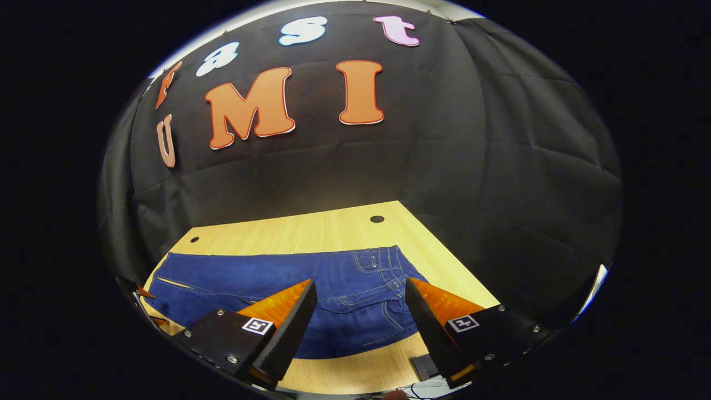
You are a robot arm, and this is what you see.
Estimate how far from the lens pixel (449,156) is.
A: 32.5 cm B: 100.6 cm C: 18.5 cm D: 57.1 cm
D
Estimate how far from the lens pixel (482,102) is.
A: 42.1 cm B: 27.1 cm C: 11.3 cm D: 17.5 cm
A
Estimate how far from the lens pixel (308,219) is.
A: 103.0 cm B: 63.3 cm
B
Estimate how far from the lens pixel (318,76) is.
A: 180.0 cm B: 40.1 cm C: 381.5 cm D: 85.0 cm
B
Estimate how far from the lens pixel (389,149) is.
A: 32.2 cm B: 101.2 cm C: 57.1 cm D: 179.3 cm
C
Estimate how far from the lens pixel (232,276) is.
A: 33.3 cm B: 16.2 cm
A
